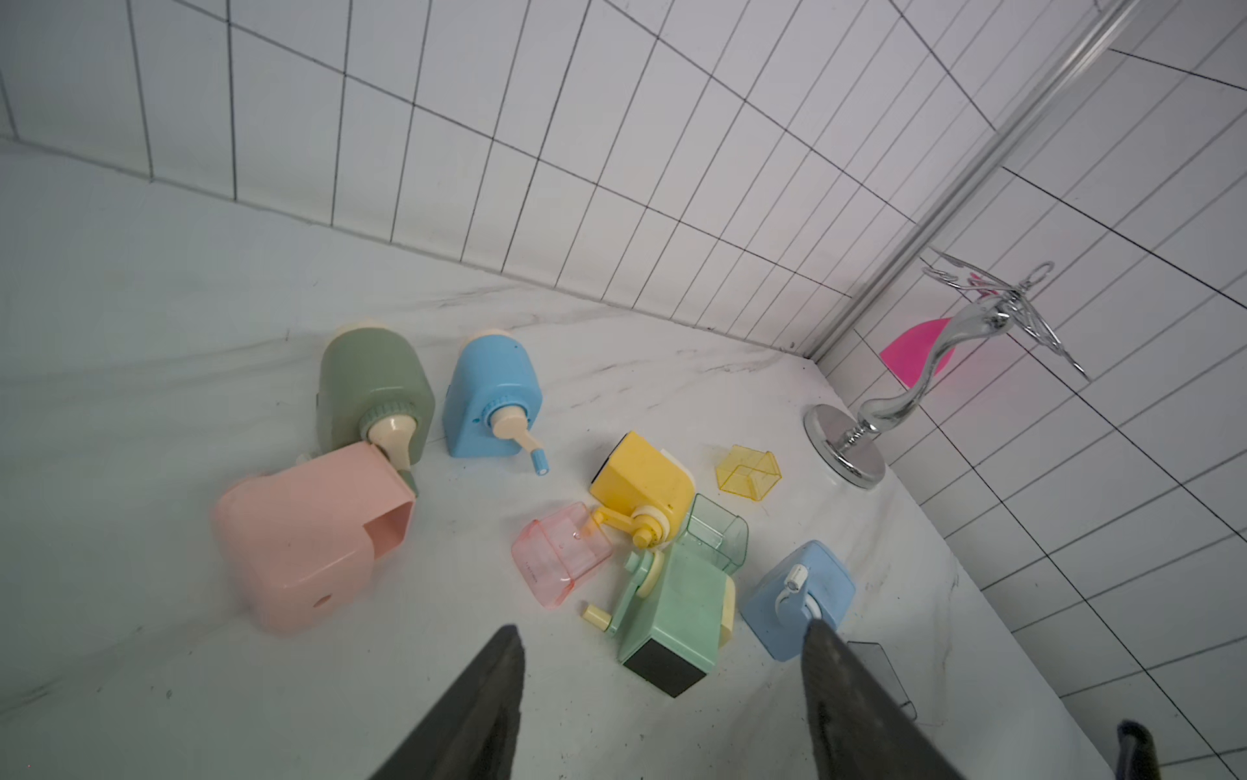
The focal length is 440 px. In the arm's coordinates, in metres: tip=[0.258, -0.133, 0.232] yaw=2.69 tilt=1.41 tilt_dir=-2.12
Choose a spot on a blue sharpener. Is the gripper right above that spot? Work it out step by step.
Blue sharpener: pixel (494, 398)
Spot straight below the gripper: below the picture
Error right in the picture ~ -0.044 m
Error up in the picture ~ 0.204 m
Picture right, in the arm's axes = (cos(yaw), sin(yaw)) = (cos(2.69), sin(2.69)) = (-0.900, 0.436)
Picture up, in the arm's axes = (-sin(yaw), cos(yaw)) = (-0.436, -0.900)
Move = error right * picture right + error up * picture up = -0.044 * (-0.900, 0.436) + 0.204 * (-0.436, -0.900) = (-0.049, -0.203) m
Goal = tip + move = (0.258, -0.133) + (-0.049, -0.203) = (0.209, -0.336) m
Length of the move = sqrt((-0.049)**2 + (-0.203)**2) = 0.209 m
Lined up (within 0.02 m)? 0.209 >= 0.02, so no
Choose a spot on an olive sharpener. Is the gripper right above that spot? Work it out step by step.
Olive sharpener: pixel (373, 385)
Spot straight below the gripper: below the picture
Error right in the picture ~ -0.112 m
Error up in the picture ~ 0.168 m
Picture right, in the arm's axes = (cos(yaw), sin(yaw)) = (cos(2.69), sin(2.69)) = (-0.900, 0.436)
Picture up, in the arm's axes = (-sin(yaw), cos(yaw)) = (-0.436, -0.900)
Move = error right * picture right + error up * picture up = -0.112 * (-0.900, 0.436) + 0.168 * (-0.436, -0.900) = (0.028, -0.200) m
Goal = tip + move = (0.258, -0.133) + (0.028, -0.200) = (0.286, -0.333) m
Length of the move = sqrt(0.028**2 + (-0.200)**2) = 0.202 m
Lined up (within 0.02 m)? 0.202 >= 0.02, so no
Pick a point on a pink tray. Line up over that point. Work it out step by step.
Pink tray: pixel (559, 554)
Spot straight below the gripper: below the picture
Error right in the picture ~ 0.038 m
Error up in the picture ~ 0.137 m
Picture right, in the arm's axes = (cos(yaw), sin(yaw)) = (cos(2.69), sin(2.69)) = (-0.900, 0.436)
Picture up, in the arm's axes = (-sin(yaw), cos(yaw)) = (-0.436, -0.900)
Move = error right * picture right + error up * picture up = 0.038 * (-0.900, 0.436) + 0.137 * (-0.436, -0.900) = (-0.094, -0.107) m
Goal = tip + move = (0.258, -0.133) + (-0.094, -0.107) = (0.164, -0.240) m
Length of the move = sqrt((-0.094)**2 + (-0.107)**2) = 0.142 m
Lined up already (within 0.02 m)? 0.142 >= 0.02, so no
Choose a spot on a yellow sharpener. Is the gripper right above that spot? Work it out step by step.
Yellow sharpener: pixel (642, 485)
Spot straight below the gripper: below the picture
Error right in the picture ~ 0.093 m
Error up in the picture ~ 0.203 m
Picture right, in the arm's axes = (cos(yaw), sin(yaw)) = (cos(2.69), sin(2.69)) = (-0.900, 0.436)
Picture up, in the arm's axes = (-sin(yaw), cos(yaw)) = (-0.436, -0.900)
Move = error right * picture right + error up * picture up = 0.093 * (-0.900, 0.436) + 0.203 * (-0.436, -0.900) = (-0.172, -0.142) m
Goal = tip + move = (0.258, -0.133) + (-0.172, -0.142) = (0.086, -0.275) m
Length of the move = sqrt((-0.172)**2 + (-0.142)**2) = 0.223 m
Lined up (within 0.02 m)? 0.223 >= 0.02, so no
